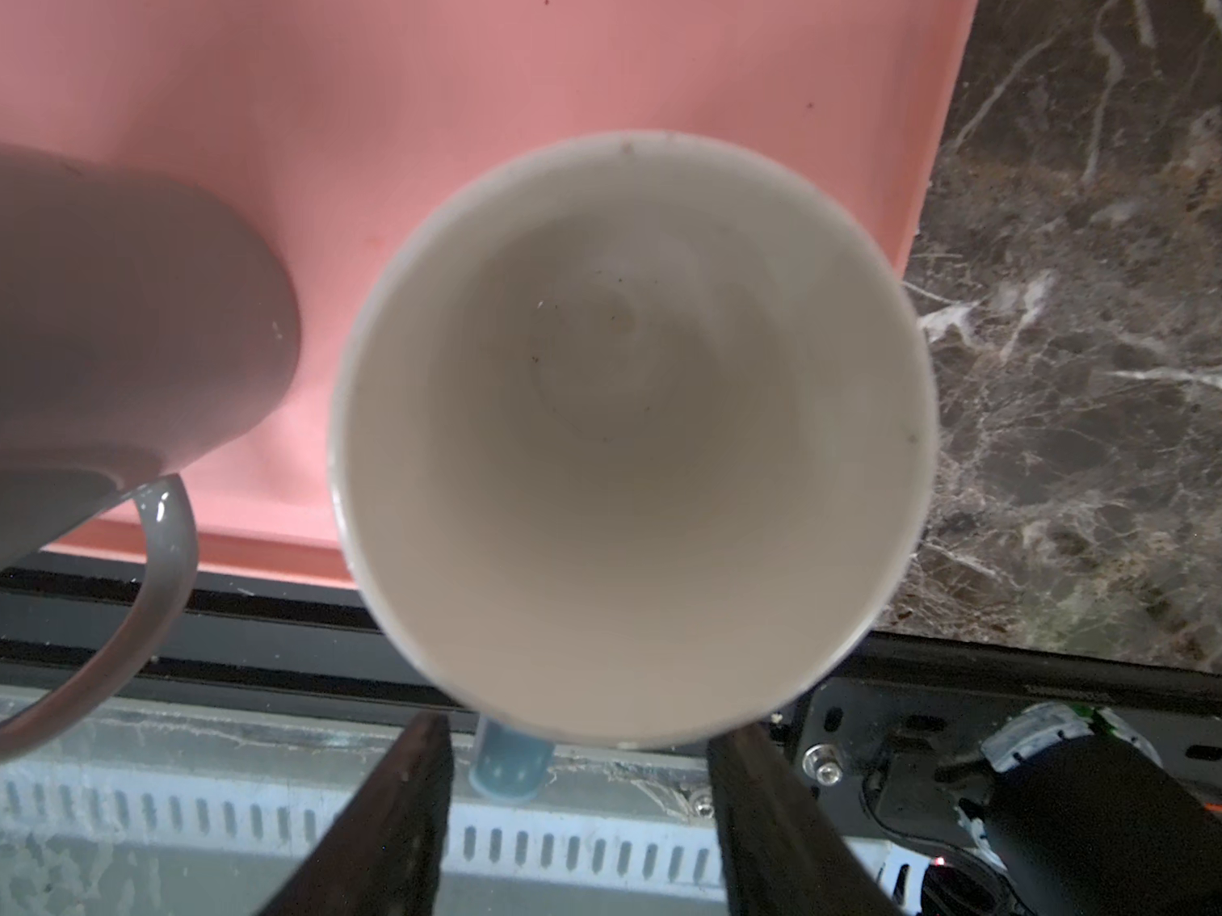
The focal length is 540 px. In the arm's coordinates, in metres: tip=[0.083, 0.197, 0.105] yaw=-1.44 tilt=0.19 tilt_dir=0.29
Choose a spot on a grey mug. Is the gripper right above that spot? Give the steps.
Grey mug: at (57, 328)
Spot straight below the gripper: (584, 501)
Error right in the picture: about -0.088 m
Error up in the picture: about 0.065 m
Picture right, in the arm's axes = (cos(yaw), sin(yaw)) = (cos(-1.44), sin(-1.44)) = (0.130, -0.991)
Picture up, in the arm's axes = (-sin(yaw), cos(yaw)) = (0.991, 0.130)
Move = error right * picture right + error up * picture up = -0.088 * (0.130, -0.991) + 0.065 * (0.991, 0.130) = (0.053, 0.096) m
Goal = tip + move = (0.083, 0.197) + (0.053, 0.096) = (0.136, 0.293) m
Length of the move = sqrt(0.053^2 + 0.096^2) = 0.110 m
Lined up (within 0.02 m)? 0.110 >= 0.02, so no
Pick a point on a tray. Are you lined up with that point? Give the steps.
Tray: at (326, 82)
Spot straight below the gripper: (584, 501)
Error right in the picture: about -0.073 m
Error up in the picture: about 0.121 m
Picture right, in the arm's axes = (cos(yaw), sin(yaw)) = (cos(-1.44), sin(-1.44)) = (0.130, -0.991)
Picture up, in the arm's axes = (-sin(yaw), cos(yaw)) = (0.991, 0.130)
Move = error right * picture right + error up * picture up = -0.073 * (0.130, -0.991) + 0.121 * (0.991, 0.130) = (0.110, 0.088) m
Goal = tip + move = (0.083, 0.197) + (0.110, 0.088) = (0.193, 0.285) m
Length of the move = sqrt(0.110^2 + 0.088^2) = 0.141 m
Lined up (within 0.02 m)? 0.141 >= 0.02, so no
